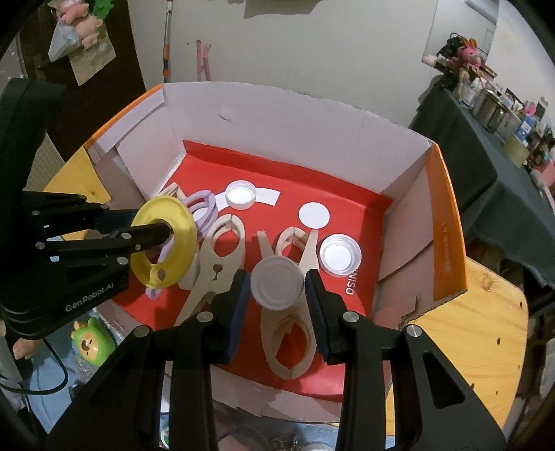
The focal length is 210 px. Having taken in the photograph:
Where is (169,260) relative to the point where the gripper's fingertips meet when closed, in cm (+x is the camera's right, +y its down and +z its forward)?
(-7.5, -1.0, 0.4)

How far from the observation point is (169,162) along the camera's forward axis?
0.240m

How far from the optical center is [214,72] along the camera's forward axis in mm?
975

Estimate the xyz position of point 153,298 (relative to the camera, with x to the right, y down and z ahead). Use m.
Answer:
(-0.105, 0.066, 0.153)

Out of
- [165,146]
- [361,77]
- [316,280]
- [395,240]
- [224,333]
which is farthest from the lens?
[361,77]

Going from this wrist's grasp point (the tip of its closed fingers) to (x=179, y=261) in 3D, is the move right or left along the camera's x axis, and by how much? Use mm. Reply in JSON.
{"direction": "left", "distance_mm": 66}

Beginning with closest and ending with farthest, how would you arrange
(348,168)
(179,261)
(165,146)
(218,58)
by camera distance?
(179,261)
(348,168)
(165,146)
(218,58)

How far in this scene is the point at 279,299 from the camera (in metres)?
0.110

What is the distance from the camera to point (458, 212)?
92 millimetres

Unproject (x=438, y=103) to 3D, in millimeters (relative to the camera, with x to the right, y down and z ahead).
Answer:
(635, -458, 558)

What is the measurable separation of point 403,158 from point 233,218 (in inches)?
6.41

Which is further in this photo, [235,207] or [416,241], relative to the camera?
[235,207]

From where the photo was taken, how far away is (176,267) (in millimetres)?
131

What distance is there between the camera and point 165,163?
0.233 m

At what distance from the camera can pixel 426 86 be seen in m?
0.632

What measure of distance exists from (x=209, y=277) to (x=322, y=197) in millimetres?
143

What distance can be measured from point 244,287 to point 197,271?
0.075 meters

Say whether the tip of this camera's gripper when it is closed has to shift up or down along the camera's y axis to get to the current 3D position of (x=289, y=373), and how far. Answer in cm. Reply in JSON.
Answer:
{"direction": "down", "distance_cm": 5.2}

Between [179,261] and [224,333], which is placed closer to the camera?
[224,333]

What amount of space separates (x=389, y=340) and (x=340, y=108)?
0.538 feet

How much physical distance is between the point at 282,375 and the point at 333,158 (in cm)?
18.4

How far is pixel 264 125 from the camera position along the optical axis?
191mm

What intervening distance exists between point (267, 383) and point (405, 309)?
0.114 meters

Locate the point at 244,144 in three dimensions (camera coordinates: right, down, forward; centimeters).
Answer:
(-3.4, -8.2, 21.7)

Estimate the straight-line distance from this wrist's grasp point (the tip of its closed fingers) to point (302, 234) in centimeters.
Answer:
6.6

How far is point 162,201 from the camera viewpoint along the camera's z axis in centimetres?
14.6

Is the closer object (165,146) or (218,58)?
(165,146)
